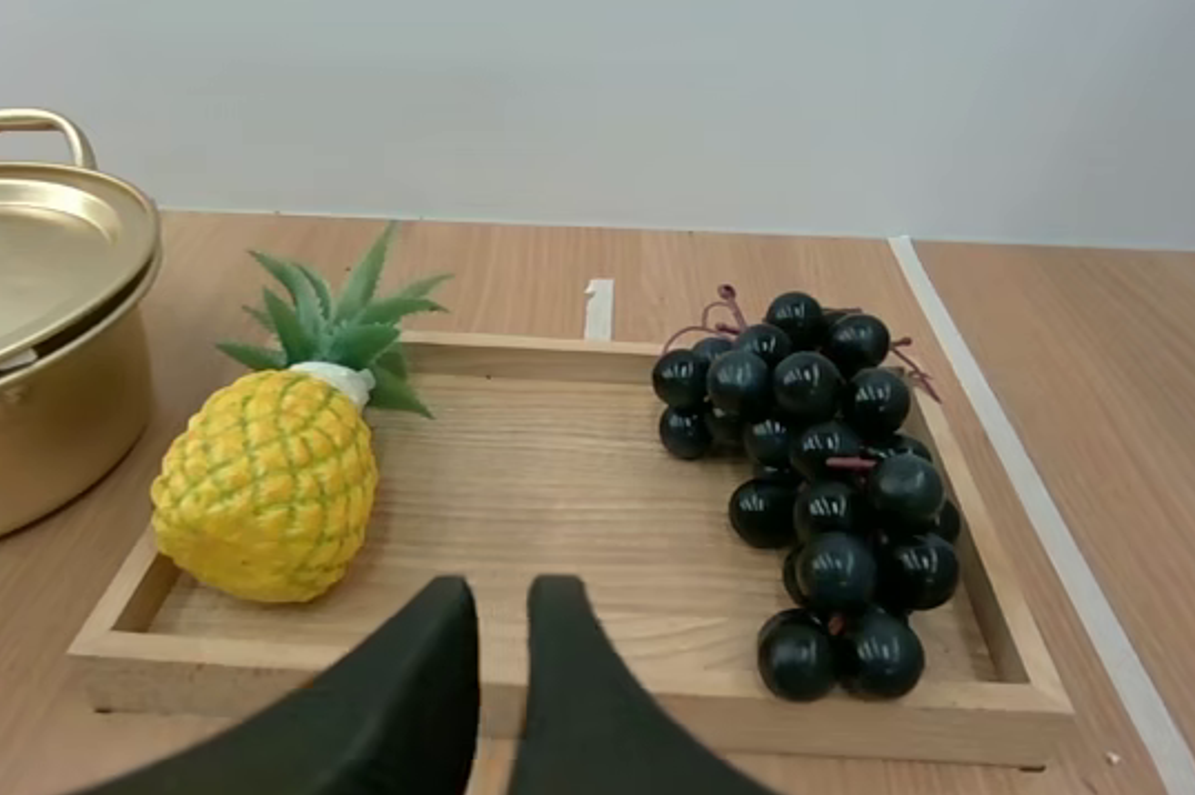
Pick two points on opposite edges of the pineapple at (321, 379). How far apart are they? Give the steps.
Physical size ≈ 13.2 cm
Edges: (229, 591), (388, 225)
Apparent size = sqrt((388 - 229)^2 + (591 - 225)^2) = 399 px
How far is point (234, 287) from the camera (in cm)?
42.2
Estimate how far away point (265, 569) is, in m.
0.23
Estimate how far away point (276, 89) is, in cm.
44.5
